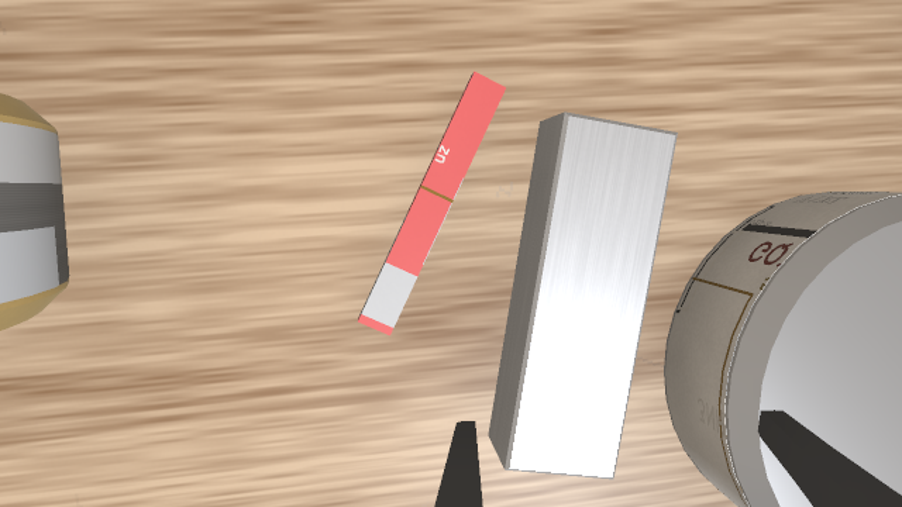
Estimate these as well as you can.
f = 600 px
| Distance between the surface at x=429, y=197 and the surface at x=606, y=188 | 0.04 metres |
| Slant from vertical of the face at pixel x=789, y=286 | 45 degrees |
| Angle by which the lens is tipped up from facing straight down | 10 degrees |
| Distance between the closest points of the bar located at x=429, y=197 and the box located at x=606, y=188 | 0.01 metres |
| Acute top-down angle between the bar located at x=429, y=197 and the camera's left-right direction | 65 degrees |
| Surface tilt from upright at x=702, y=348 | 0 degrees |
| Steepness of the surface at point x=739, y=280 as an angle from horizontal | 90 degrees |
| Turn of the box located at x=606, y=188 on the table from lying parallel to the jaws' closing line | 79 degrees |
